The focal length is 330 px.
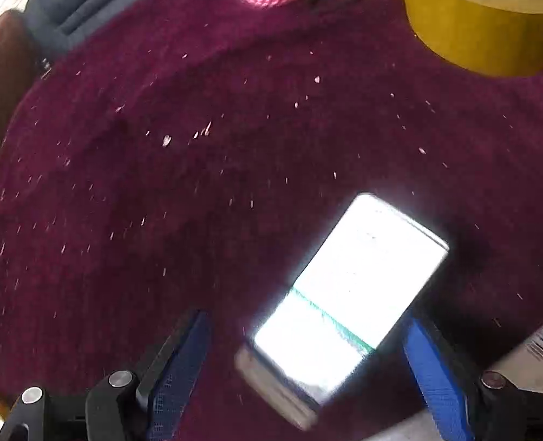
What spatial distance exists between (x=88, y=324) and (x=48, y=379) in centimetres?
8.9

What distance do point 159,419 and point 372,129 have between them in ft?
0.481

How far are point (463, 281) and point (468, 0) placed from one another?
11.9 cm

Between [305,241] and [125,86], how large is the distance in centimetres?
22.8

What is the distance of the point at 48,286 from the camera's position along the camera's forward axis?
0.782 feet

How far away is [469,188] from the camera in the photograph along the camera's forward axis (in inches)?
4.85

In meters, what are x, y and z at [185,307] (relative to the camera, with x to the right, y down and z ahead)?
(-0.046, 0.046, 0.168)

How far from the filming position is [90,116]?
28.1 centimetres

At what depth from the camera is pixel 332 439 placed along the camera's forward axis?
0.118 meters

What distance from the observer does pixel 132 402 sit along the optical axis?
6.9 cm

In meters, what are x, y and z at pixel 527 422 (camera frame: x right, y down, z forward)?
(0.060, 0.049, 0.050)

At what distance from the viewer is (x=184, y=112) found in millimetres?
213

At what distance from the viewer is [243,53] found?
0.676 ft

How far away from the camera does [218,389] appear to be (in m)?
0.147

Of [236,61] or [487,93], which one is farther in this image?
[236,61]

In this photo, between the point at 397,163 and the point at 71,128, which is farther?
the point at 71,128

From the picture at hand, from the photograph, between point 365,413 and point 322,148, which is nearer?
point 365,413

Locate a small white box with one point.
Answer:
(341,305)
